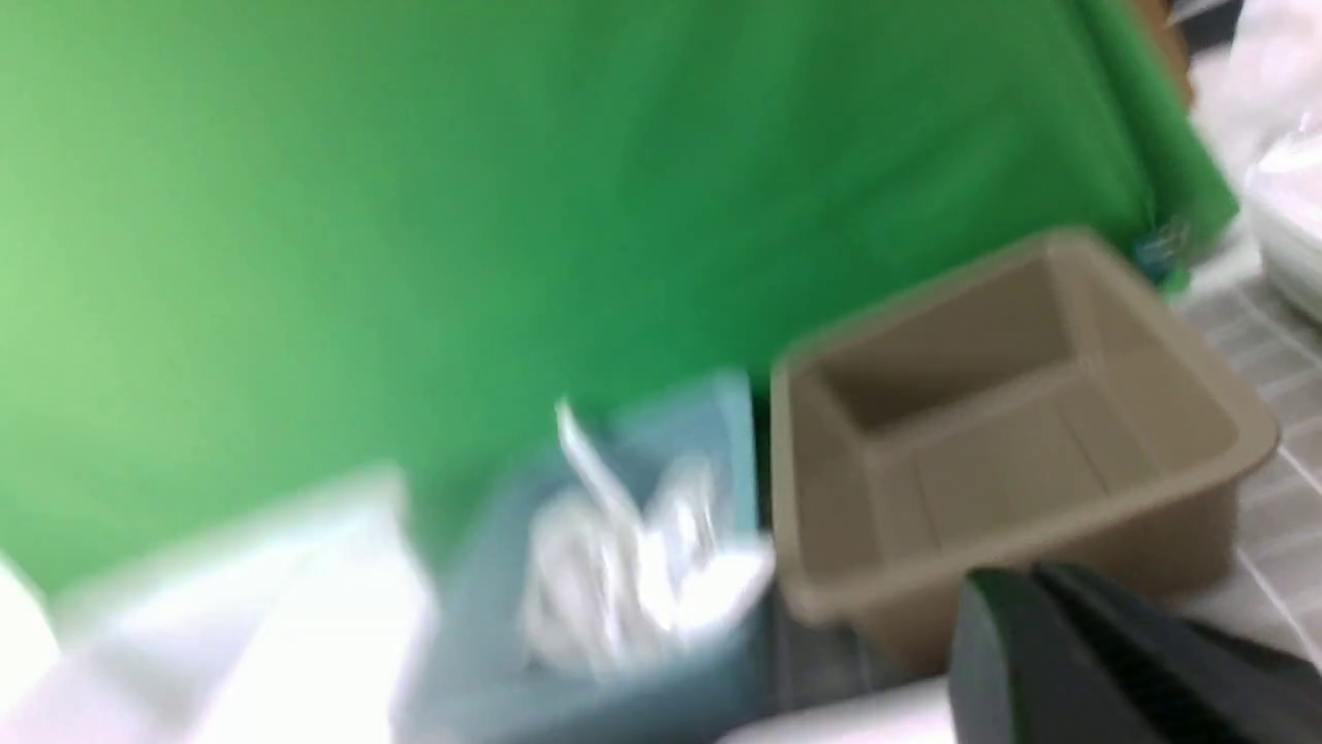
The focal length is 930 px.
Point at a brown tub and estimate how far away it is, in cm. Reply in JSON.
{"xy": [993, 341], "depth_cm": 64.5}
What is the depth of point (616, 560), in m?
0.626
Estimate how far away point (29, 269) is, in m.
0.699
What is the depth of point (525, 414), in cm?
73.4
